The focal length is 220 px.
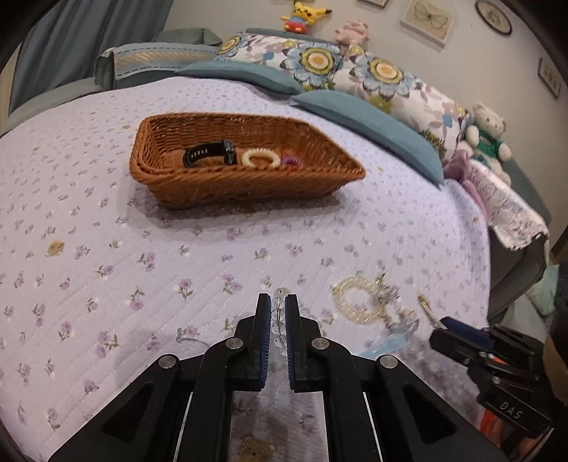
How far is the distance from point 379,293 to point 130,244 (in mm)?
244

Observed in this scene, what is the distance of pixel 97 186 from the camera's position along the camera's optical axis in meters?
0.192

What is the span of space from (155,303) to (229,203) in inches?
5.70

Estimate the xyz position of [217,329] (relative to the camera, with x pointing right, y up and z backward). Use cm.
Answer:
(-4.3, -5.9, -14.0)

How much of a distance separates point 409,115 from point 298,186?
0.825m

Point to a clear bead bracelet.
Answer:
(278,321)

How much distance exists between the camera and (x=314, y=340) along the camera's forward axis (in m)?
0.080

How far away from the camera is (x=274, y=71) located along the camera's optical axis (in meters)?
0.692

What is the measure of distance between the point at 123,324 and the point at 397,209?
43.0 cm

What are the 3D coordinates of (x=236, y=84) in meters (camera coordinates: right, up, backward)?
(-0.177, 0.656, -0.718)

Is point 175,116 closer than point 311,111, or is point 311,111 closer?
point 175,116

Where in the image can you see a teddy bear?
(488, 137)

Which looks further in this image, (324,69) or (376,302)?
(324,69)

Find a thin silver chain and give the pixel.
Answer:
(190, 339)

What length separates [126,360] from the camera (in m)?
0.100

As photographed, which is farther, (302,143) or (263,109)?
(263,109)

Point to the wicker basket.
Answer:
(248,184)

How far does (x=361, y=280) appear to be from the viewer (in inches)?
8.45

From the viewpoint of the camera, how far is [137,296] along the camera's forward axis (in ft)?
0.438

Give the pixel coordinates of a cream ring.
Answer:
(261,158)

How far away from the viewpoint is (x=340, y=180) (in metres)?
0.253

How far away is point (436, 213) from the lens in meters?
0.467

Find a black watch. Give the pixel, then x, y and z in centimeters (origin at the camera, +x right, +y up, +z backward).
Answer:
[209,152], at (-8.7, 11.3, -24.9)
